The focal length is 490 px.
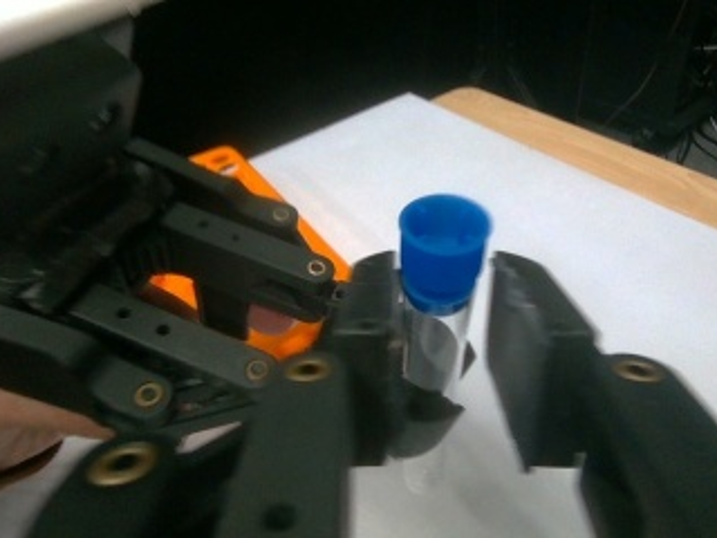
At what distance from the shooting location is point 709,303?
0.300m

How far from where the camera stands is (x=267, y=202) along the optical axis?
0.158m

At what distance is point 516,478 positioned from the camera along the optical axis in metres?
0.242

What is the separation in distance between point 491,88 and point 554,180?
1.244 meters

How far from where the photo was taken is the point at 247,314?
0.177 m

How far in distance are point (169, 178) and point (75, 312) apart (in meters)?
0.055

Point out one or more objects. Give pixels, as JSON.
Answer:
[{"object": "blue cap", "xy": [442, 249]}]

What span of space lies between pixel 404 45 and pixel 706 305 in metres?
1.190

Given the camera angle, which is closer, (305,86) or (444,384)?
(444,384)

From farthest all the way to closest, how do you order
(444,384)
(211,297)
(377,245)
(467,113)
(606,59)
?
(606,59)
(467,113)
(377,245)
(211,297)
(444,384)

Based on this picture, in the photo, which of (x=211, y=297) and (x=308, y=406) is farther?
(x=211, y=297)

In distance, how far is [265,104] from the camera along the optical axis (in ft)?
3.484

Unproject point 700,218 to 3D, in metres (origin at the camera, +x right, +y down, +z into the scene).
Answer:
(0.290, -0.043, 0.389)

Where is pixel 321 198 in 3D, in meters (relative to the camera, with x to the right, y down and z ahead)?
(-0.034, -0.066, 0.462)

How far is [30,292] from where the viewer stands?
10.9cm

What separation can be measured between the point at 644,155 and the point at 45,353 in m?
0.524

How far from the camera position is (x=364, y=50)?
3.958ft

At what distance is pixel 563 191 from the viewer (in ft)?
1.351
